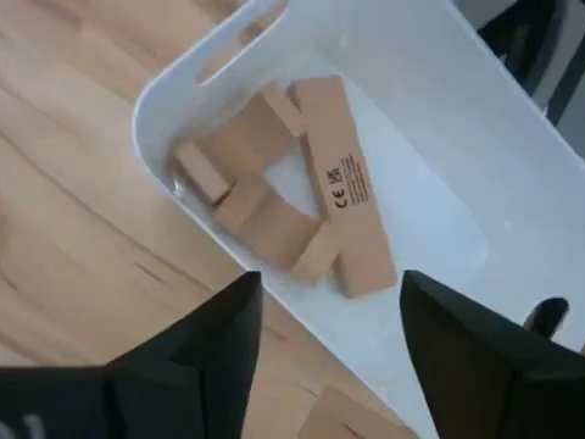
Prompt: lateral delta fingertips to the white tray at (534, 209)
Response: 11.5 cm right

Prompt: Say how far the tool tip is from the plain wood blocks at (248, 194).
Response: about 10.6 cm

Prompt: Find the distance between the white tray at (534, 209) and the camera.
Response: about 20.6 cm

